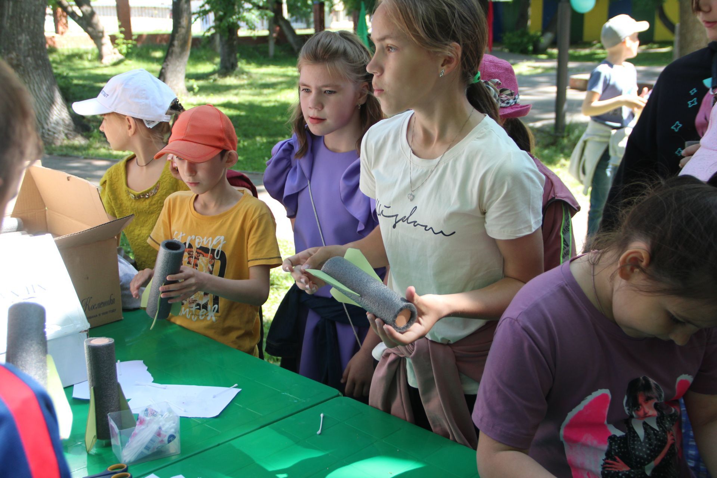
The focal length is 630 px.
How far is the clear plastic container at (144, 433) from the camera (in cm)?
147.2
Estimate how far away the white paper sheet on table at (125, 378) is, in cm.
185.1
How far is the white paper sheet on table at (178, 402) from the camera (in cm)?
173.1
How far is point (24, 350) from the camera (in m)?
1.23
